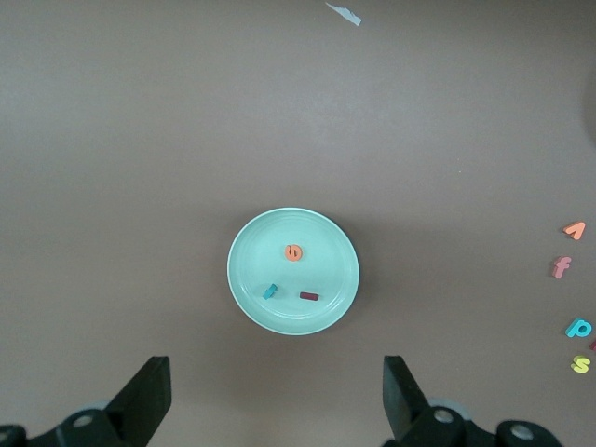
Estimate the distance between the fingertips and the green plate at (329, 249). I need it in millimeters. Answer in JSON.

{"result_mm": 381}

